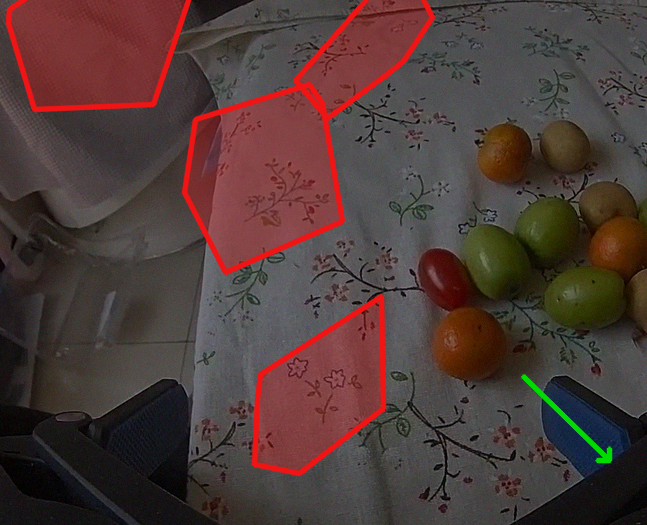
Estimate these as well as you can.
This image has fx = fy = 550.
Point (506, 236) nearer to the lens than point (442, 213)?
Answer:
Yes
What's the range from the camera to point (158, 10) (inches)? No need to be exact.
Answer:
Around 19 in.
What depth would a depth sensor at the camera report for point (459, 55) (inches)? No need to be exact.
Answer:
I'd estimate 14 in.
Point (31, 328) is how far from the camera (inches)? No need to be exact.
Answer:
Estimated at 27 in.
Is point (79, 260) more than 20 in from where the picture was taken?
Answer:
Yes
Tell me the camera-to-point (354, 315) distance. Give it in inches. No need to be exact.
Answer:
I'd say 10 in.
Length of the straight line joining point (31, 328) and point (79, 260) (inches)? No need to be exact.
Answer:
The distance is about 5 in.
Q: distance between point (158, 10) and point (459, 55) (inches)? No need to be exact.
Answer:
My estimate is 12 in.
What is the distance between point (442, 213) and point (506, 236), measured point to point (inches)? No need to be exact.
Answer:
roughly 2 in
